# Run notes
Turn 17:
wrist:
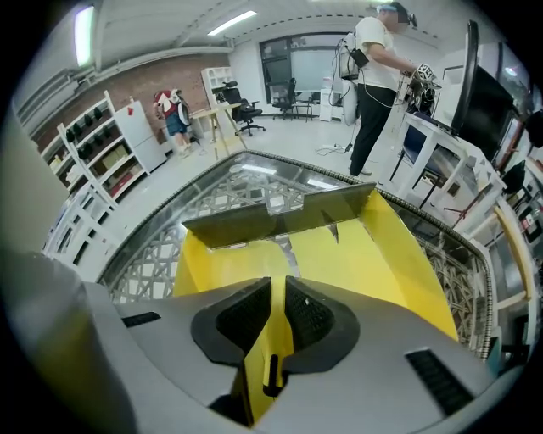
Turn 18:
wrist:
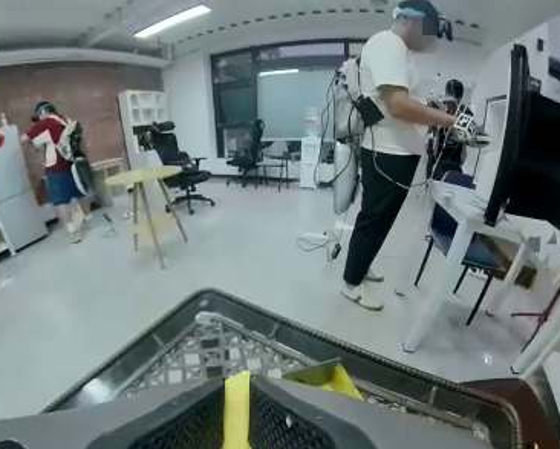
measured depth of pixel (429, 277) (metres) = 1.66
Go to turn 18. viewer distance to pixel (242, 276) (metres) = 1.60
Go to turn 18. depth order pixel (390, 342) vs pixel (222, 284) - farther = pixel (222, 284)
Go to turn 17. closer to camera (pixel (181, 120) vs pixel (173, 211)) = pixel (173, 211)
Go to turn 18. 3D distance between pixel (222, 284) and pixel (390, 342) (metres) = 1.09
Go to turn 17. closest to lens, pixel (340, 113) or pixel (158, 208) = pixel (158, 208)
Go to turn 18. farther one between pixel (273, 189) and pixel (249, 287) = pixel (273, 189)
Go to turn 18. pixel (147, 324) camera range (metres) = 1.09
